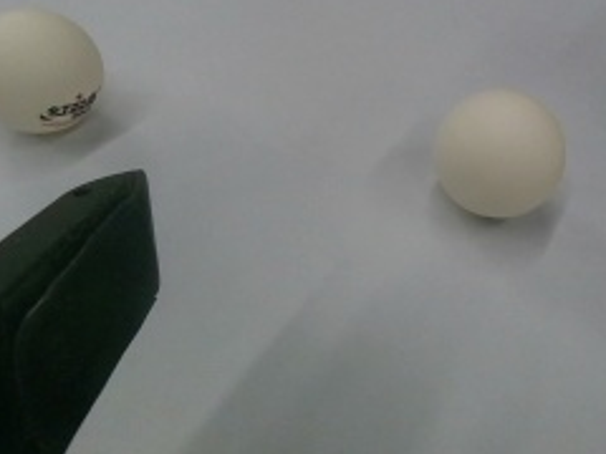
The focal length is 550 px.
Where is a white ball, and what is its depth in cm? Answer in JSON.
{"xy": [31, 61], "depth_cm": 16.3}
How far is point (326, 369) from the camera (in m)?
0.136
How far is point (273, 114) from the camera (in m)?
0.206
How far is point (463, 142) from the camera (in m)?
0.159
